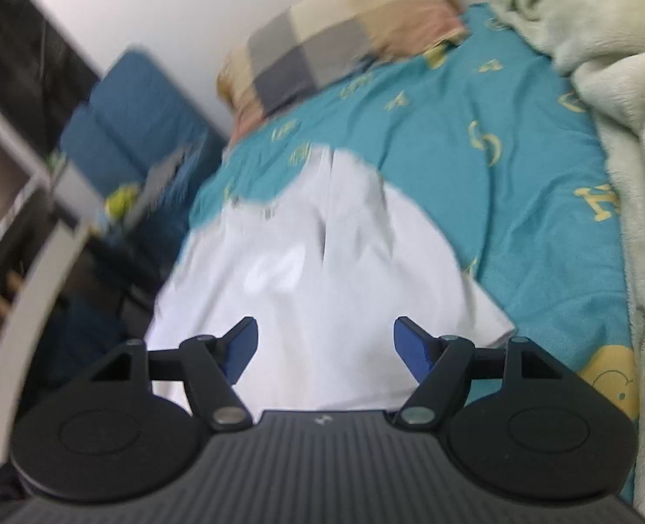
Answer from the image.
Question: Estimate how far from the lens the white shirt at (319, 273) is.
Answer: 322 mm.

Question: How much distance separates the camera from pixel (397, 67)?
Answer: 552 mm.

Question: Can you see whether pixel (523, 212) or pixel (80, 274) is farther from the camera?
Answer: Pixel (80, 274).

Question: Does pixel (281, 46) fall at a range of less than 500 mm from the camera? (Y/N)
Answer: N.

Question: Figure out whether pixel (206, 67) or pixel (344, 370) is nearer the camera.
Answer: Pixel (344, 370).

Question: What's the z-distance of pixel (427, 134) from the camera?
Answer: 415 mm.

